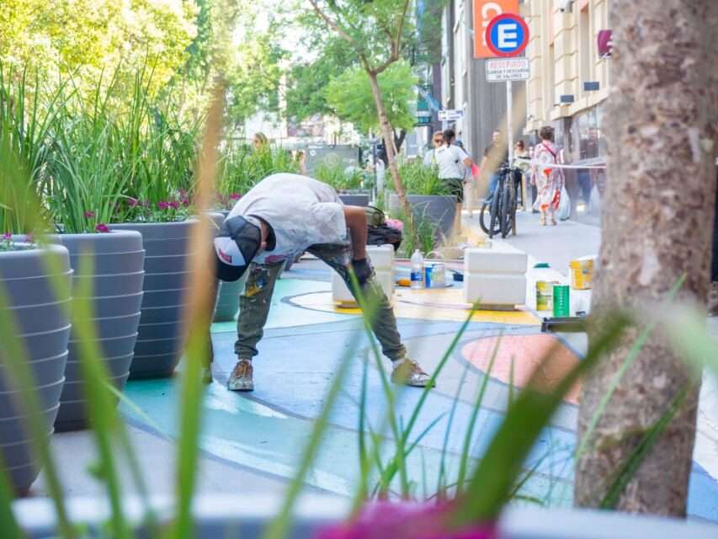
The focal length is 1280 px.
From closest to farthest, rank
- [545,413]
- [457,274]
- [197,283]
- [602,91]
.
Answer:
[545,413] → [197,283] → [457,274] → [602,91]

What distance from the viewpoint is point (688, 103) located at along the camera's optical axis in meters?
1.64

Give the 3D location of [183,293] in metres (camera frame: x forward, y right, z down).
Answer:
(6.29, -0.87, 0.12)

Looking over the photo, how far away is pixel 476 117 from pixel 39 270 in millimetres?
41575

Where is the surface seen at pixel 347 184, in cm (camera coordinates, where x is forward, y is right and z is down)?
(1868, -17, -125)

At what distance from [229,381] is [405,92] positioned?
3491 centimetres

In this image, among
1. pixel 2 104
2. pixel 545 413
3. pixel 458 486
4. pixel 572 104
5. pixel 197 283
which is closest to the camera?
pixel 545 413

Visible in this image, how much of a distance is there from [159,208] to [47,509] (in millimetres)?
5576

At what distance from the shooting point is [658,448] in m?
1.66

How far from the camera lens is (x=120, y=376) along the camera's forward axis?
516cm

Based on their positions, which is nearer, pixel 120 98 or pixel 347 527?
pixel 347 527

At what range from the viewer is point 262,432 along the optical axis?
5.19 metres

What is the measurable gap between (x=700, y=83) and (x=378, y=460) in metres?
0.70

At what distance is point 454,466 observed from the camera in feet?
13.0

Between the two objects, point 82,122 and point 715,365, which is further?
point 82,122

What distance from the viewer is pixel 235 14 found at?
31.0 inches

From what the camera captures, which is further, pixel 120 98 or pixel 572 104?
pixel 572 104

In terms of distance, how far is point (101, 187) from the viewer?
5609 mm

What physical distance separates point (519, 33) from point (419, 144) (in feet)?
146

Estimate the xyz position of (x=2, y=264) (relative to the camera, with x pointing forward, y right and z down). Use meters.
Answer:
(3.77, -1.06, -0.02)

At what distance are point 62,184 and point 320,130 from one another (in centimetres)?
5982

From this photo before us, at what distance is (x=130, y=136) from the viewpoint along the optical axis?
20.2ft

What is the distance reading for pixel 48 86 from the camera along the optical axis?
6328 millimetres
